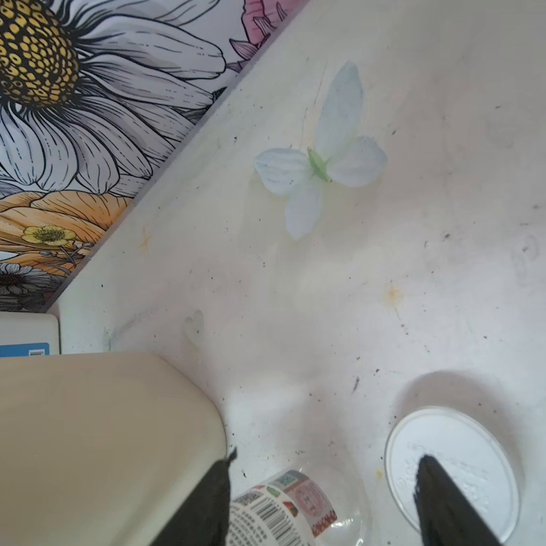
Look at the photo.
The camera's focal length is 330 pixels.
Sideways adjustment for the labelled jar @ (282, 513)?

2.1 cm left.

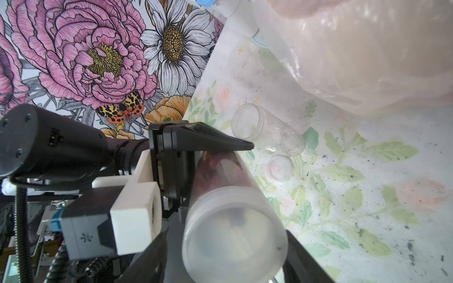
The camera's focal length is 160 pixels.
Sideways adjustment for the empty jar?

3.4 cm right.

